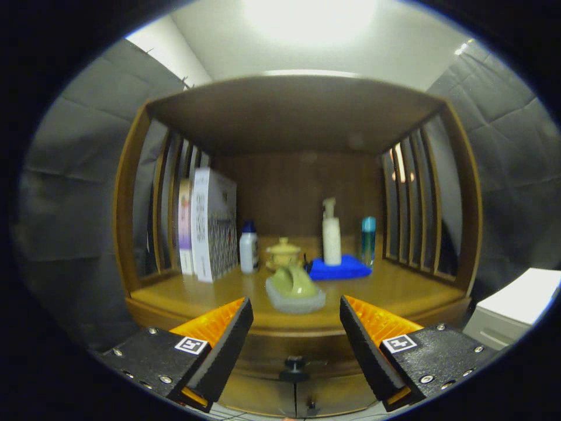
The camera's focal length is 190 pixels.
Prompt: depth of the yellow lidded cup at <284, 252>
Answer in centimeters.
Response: roughly 39.5 cm

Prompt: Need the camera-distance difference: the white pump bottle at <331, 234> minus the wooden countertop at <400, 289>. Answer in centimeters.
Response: roughly 17.8 cm

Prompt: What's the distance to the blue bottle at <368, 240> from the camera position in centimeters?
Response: roughly 40.1 cm

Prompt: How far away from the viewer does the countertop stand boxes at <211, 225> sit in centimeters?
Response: roughly 34.3 cm

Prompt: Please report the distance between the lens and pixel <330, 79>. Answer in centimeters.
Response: roughly 20.0 cm

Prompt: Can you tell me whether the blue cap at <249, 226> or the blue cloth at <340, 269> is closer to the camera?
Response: the blue cloth

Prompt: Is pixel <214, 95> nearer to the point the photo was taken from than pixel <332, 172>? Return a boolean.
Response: true

